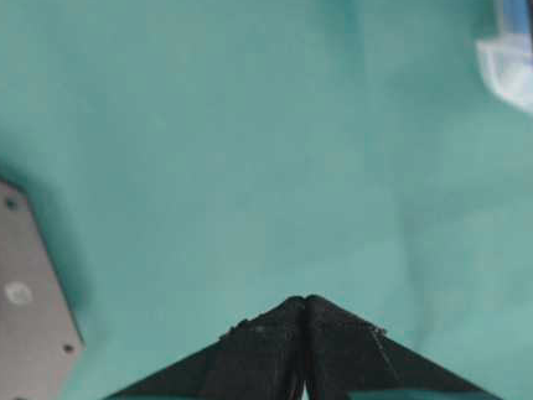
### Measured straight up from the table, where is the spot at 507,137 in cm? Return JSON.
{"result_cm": 0.0}

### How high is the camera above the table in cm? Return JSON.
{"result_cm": 39.4}

